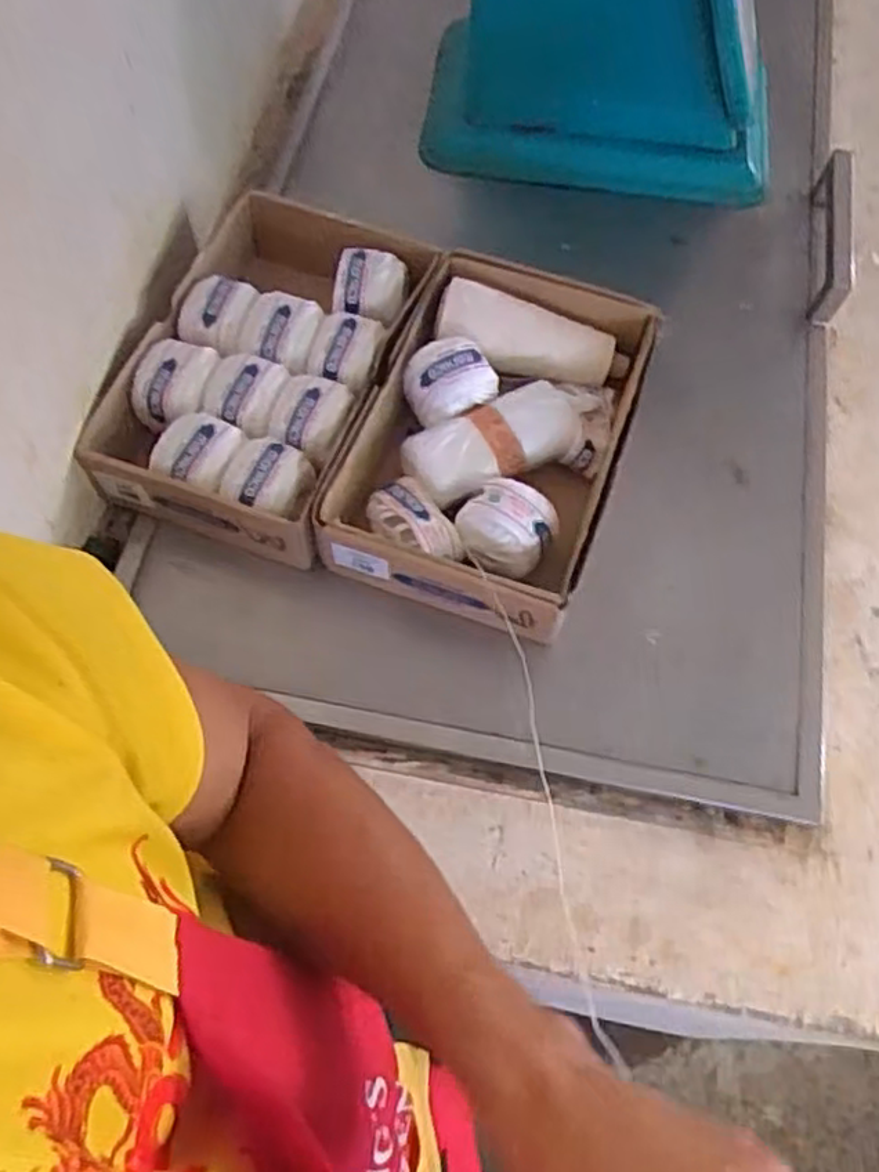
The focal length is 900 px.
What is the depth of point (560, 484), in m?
0.683
